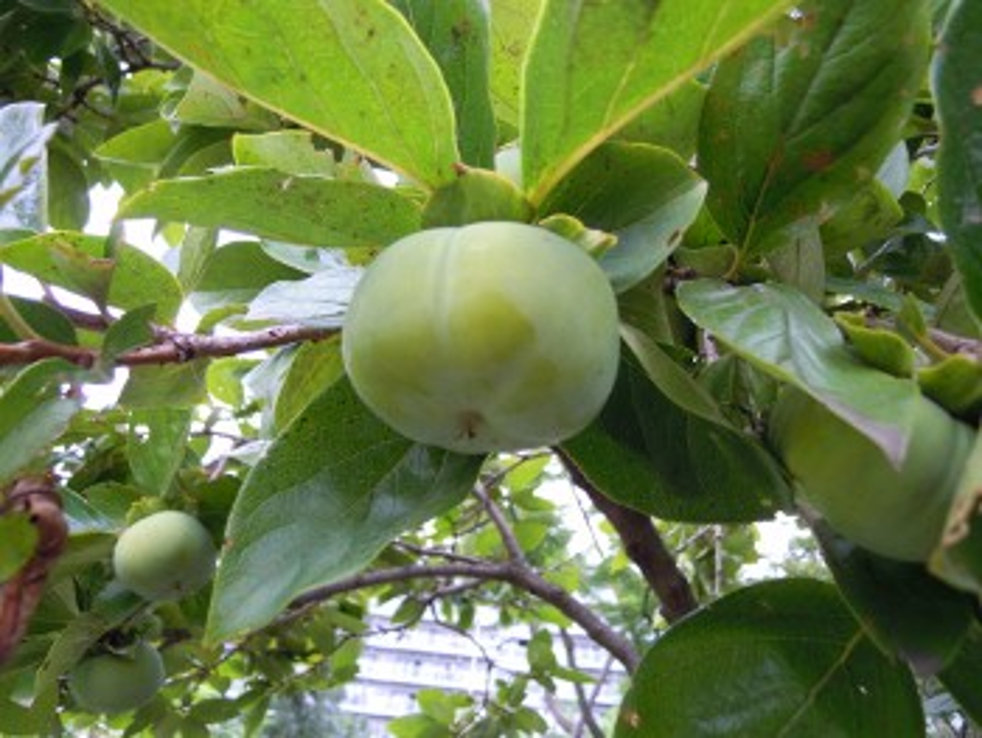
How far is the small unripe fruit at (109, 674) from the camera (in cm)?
49.0
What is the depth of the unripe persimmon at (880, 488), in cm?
22.5
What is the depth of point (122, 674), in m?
0.47
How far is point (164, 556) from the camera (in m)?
0.44
